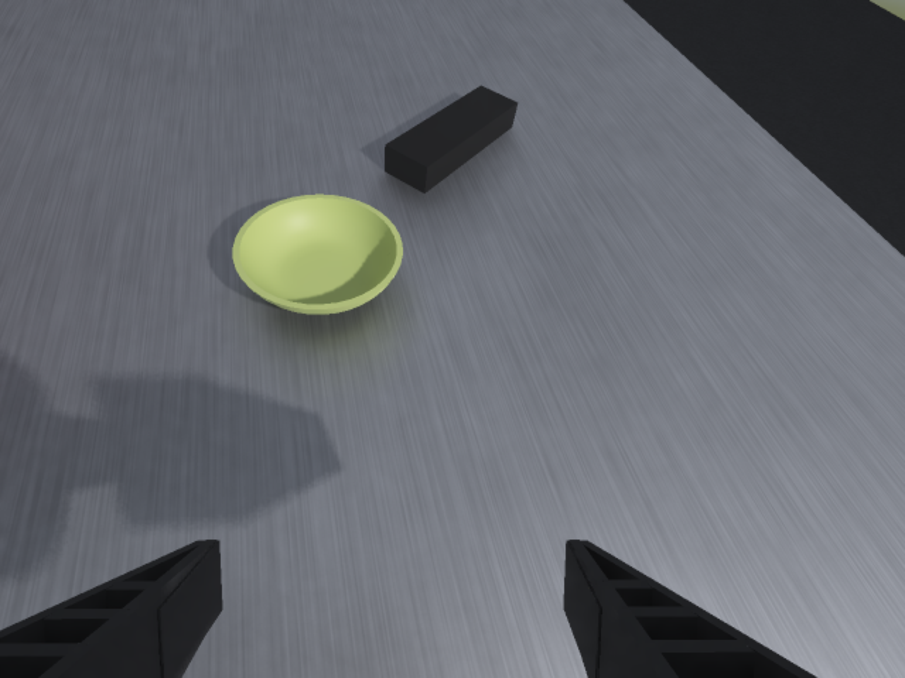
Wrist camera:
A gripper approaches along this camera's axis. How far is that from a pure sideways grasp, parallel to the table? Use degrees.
about 53°

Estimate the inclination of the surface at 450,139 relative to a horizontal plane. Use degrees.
about 1°

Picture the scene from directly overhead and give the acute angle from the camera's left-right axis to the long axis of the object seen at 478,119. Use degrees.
about 55°

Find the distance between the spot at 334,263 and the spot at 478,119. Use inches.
about 6.1 inches

